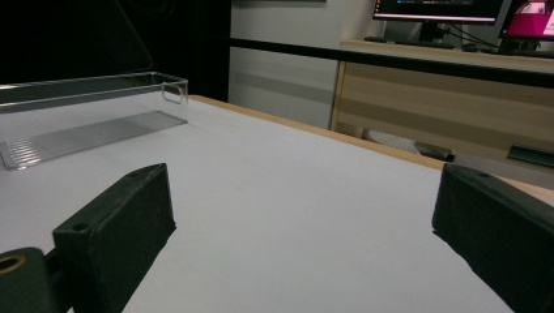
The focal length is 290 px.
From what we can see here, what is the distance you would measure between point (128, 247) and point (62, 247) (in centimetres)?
1.4

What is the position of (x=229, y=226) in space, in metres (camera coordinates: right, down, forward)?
(-0.042, 0.063, 0.255)

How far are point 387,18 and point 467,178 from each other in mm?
1824

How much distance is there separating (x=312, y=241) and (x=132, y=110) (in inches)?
12.76

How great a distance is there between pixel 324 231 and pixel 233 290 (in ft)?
0.326

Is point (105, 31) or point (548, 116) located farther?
point (548, 116)

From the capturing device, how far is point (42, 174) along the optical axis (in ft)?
1.037

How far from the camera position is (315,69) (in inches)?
59.92

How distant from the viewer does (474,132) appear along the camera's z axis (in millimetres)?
1222

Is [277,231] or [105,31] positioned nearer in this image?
[277,231]

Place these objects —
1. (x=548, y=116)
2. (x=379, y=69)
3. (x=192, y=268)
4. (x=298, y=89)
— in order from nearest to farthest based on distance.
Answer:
(x=192, y=268) → (x=548, y=116) → (x=379, y=69) → (x=298, y=89)

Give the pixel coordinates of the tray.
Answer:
(98, 98)

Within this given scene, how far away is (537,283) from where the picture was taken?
0.206ft

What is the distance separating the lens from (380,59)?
41.10 inches

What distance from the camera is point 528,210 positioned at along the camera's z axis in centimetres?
6.5

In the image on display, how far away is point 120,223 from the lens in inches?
2.61

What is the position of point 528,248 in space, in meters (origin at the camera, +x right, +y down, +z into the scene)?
(0.057, 0.021, 0.064)

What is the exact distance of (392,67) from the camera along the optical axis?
103.3 centimetres
